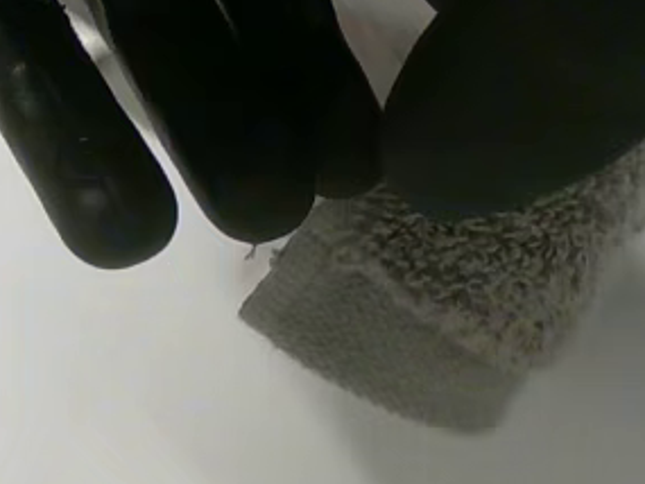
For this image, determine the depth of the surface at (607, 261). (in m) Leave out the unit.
0.217

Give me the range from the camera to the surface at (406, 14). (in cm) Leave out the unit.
27.8

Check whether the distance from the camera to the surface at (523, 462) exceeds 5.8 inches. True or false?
True.

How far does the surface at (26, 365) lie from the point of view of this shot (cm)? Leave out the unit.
33.4

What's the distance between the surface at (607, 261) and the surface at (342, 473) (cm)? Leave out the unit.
9.4

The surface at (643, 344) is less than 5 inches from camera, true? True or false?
False.

